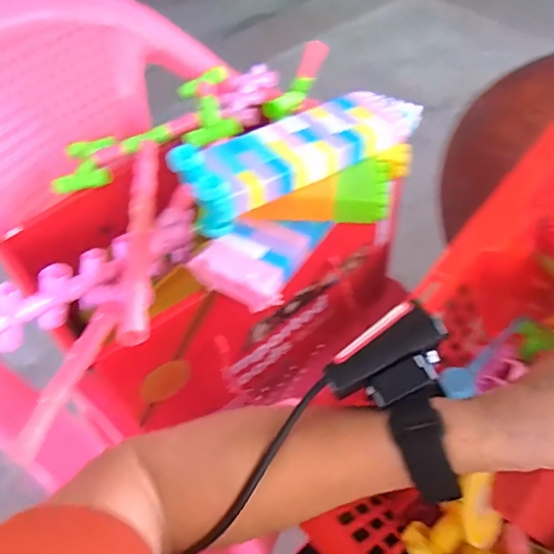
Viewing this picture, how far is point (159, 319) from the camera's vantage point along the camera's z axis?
16.96 inches

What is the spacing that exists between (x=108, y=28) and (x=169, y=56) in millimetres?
84

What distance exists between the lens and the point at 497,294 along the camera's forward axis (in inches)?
15.55

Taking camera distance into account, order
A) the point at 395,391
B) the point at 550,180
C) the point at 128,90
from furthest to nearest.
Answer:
the point at 128,90 → the point at 550,180 → the point at 395,391

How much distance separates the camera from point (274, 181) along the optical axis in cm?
39.8

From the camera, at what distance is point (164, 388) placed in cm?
47.5

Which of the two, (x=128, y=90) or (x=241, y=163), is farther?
(x=128, y=90)

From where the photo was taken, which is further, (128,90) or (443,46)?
(443,46)

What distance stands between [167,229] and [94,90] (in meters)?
0.278

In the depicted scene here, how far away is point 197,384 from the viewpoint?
0.497 metres

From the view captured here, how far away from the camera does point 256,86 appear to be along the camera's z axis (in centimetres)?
60.6

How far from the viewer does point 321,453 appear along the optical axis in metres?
0.271

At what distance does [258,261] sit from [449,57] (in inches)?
68.93

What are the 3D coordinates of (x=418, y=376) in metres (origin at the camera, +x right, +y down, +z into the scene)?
(0.075, 0.053, 0.261)

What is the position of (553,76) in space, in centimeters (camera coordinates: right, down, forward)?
(39.5, -28.7, 70.4)

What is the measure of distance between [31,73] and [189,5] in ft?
5.659

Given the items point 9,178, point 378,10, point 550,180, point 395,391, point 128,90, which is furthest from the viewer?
point 378,10

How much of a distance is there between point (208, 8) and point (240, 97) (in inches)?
68.79

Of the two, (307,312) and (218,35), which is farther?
(218,35)

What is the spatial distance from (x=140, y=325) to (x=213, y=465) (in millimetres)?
141

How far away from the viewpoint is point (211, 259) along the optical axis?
0.413m

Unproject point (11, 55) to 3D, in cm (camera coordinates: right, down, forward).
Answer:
(-30.1, -25.2, 55.9)

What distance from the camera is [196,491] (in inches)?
10.55
